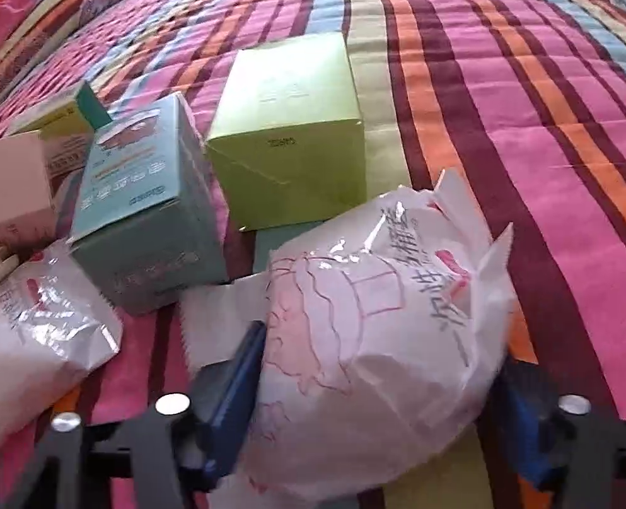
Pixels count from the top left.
1. Distance of the green box near (292,125) from the lens? I need it in centimeters. Format: JSON
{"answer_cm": 12.8}
2. What is the depth value of the teal box near (147,207)? I need it in centimeters. Format: JSON
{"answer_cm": 11.7}
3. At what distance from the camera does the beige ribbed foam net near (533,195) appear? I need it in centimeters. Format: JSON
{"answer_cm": null}
